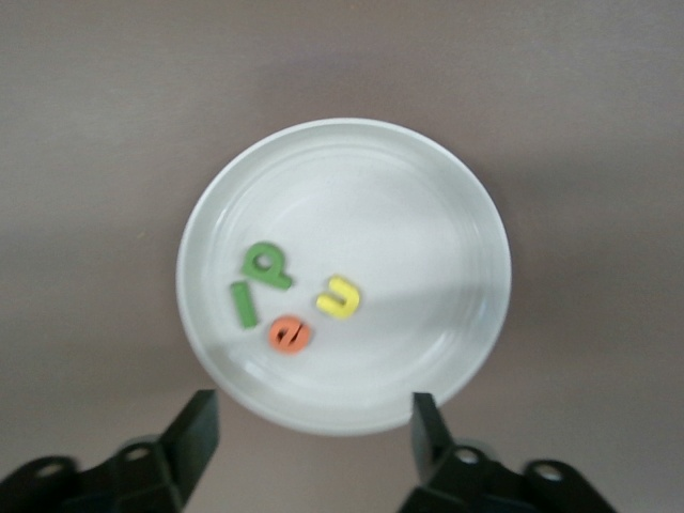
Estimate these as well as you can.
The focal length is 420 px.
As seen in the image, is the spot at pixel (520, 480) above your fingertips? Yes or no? No.
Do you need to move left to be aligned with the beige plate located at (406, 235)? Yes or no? No.
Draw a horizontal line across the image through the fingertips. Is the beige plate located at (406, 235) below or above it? In the image, the beige plate located at (406, 235) is above the fingertips.
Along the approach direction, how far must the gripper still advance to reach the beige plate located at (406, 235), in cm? I'd say 10.4 centimetres.
